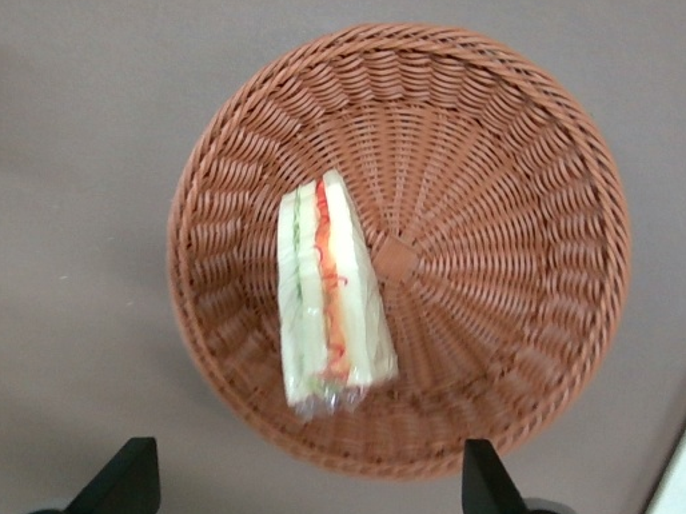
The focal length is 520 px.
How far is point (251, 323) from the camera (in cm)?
37.6
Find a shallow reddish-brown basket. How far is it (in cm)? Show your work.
Location: (497, 154)
Edges: (238, 412), (563, 88)
Span in pixels = √((563 - 238)² + (412 - 88)²) = 459 px
Real span ≈ 28.8 cm
Distance from the camera = focal length · real span / span in pixels = 520 · 28.8 / 459 = 32.6 cm
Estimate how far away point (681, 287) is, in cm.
38.4
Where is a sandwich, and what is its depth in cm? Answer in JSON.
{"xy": [327, 294], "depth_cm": 28.8}
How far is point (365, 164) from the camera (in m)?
0.35
